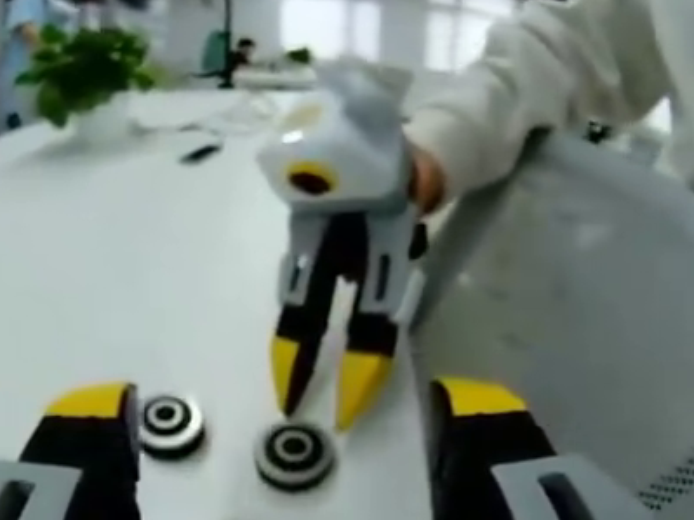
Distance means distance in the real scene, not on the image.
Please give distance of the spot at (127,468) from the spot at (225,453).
130 mm
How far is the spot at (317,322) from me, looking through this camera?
232 mm
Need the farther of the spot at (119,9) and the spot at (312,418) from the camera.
The spot at (119,9)
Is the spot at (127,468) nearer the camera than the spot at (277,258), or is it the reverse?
The spot at (127,468)
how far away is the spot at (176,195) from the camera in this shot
486 mm
